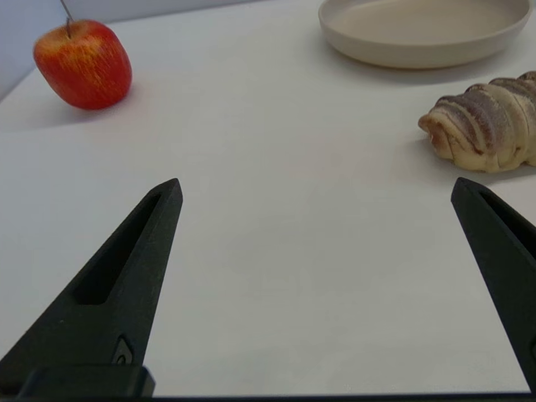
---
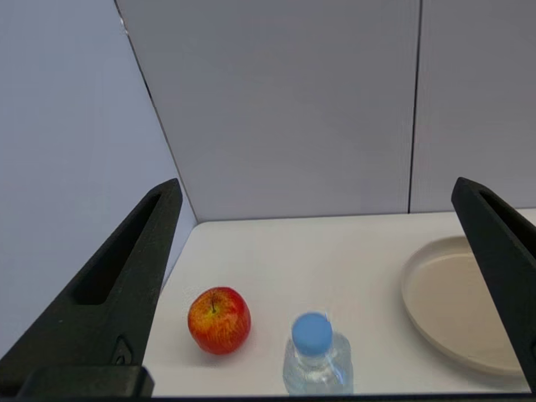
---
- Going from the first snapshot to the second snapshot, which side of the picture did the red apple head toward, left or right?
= right
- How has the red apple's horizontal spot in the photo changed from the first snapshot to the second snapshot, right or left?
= right
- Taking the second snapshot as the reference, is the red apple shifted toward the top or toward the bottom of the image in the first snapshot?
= toward the top
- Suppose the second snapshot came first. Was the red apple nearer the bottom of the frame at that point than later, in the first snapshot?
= yes
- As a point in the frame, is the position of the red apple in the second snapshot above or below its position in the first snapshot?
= below
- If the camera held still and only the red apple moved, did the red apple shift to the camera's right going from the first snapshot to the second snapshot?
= yes
